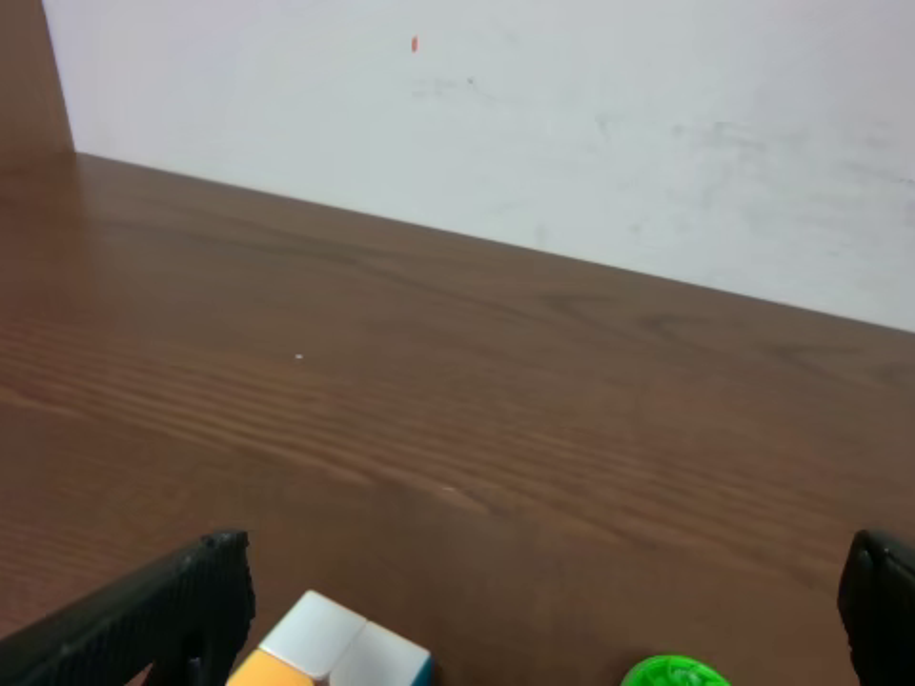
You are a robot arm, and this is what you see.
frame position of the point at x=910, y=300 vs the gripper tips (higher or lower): higher
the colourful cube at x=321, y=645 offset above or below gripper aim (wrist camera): 101 mm down
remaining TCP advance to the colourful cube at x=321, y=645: 63 mm
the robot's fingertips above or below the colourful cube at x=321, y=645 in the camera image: above
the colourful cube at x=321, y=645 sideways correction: 69 mm left
